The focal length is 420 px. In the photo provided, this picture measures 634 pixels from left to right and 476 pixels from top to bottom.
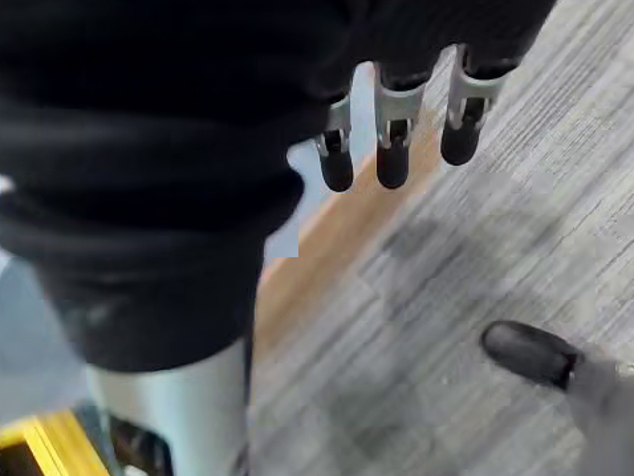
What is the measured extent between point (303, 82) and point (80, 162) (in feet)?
0.114

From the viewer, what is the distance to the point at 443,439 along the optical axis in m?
0.556

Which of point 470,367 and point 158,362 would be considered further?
point 470,367

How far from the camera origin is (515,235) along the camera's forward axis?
0.565 m

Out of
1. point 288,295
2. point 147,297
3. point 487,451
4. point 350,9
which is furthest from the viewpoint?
point 288,295

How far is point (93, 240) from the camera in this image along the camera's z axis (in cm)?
6.6

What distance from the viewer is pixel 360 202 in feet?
2.131

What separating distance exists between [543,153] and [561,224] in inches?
3.93

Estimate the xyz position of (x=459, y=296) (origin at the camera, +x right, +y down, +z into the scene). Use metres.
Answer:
(0.198, 0.081, 0.578)

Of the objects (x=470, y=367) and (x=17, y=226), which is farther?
(x=470, y=367)

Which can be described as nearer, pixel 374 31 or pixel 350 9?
pixel 350 9

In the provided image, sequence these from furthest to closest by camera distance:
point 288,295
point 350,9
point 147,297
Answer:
point 288,295
point 147,297
point 350,9

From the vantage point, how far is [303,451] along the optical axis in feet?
2.062

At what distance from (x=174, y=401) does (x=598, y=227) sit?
1.931 ft

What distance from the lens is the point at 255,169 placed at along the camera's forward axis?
7.2cm

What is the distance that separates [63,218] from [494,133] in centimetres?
62.1

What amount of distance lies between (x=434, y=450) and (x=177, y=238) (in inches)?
23.46

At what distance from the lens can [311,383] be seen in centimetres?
63.8

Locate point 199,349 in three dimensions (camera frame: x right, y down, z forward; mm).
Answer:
(-29, 27, 102)

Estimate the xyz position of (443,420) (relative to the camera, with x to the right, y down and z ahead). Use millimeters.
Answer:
(172, 249, 560)

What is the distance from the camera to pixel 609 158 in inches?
21.42

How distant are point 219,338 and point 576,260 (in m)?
0.563

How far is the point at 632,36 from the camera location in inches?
21.79
